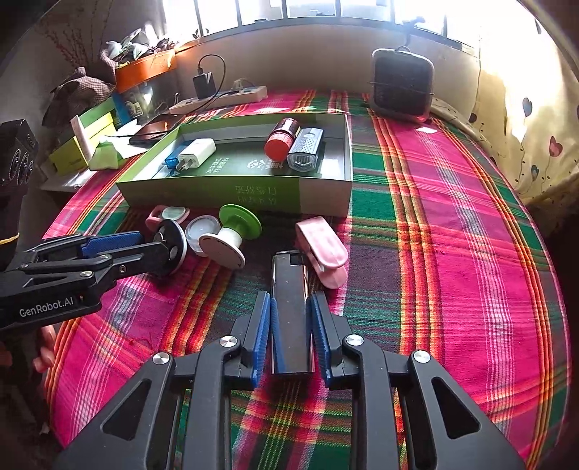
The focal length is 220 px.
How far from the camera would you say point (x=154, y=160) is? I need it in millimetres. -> 239 millimetres
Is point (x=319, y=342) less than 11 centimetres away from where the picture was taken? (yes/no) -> yes
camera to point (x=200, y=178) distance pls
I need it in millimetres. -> 164 millimetres
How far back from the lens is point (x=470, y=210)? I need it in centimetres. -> 16.5 centimetres
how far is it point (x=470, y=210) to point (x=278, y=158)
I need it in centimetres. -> 20.8 centimetres
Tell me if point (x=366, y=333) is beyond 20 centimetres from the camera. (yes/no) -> no
